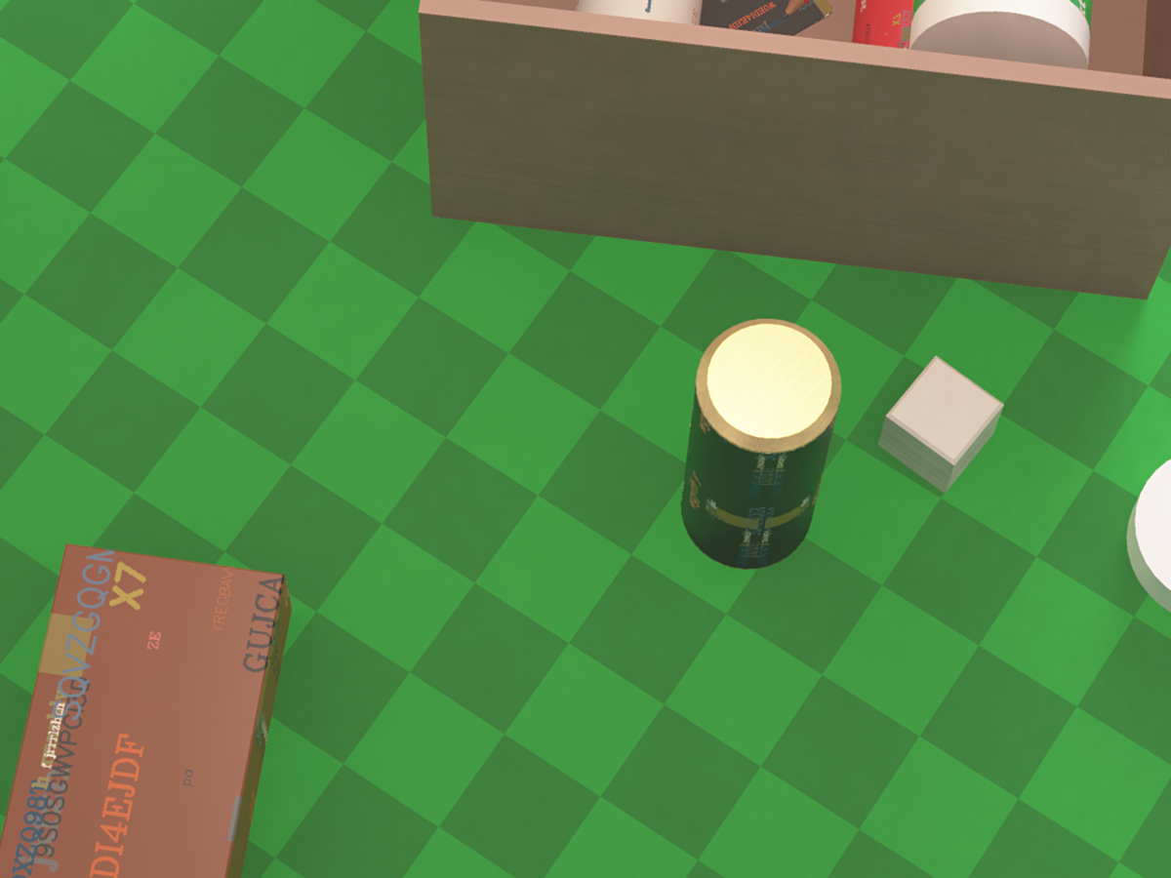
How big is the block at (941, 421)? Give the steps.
Actual size ~ 4.4 cm
Opposite edges: (908, 467), (971, 381)
Size in pixels = sqrt((971 - 908)**2 + (467 - 381)**2) = 107 px
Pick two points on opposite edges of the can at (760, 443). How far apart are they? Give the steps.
Actual size ~ 5.2 cm
Opposite edges: (689, 435), (826, 452)
Size in pixels = sqrt((826 - 689)**2 + (452 - 435)**2) = 138 px
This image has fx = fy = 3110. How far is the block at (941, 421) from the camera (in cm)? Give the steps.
Depth = focal length * actual size / size in pixels = 3110 * 4.4 / 107 = 127.9 cm
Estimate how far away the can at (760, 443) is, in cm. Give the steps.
Depth = focal length * actual size / size in pixels = 3110 * 5.2 / 138 = 117.2 cm
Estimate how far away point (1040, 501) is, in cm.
125.9
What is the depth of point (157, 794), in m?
1.17
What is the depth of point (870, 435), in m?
1.27
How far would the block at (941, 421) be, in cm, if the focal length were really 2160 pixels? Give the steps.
Depth = focal length * actual size / size in pixels = 2160 * 4.4 / 107 = 88.8 cm
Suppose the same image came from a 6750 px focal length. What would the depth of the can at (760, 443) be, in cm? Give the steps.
Depth = focal length * actual size / size in pixels = 6750 * 5.2 / 138 = 254.3 cm
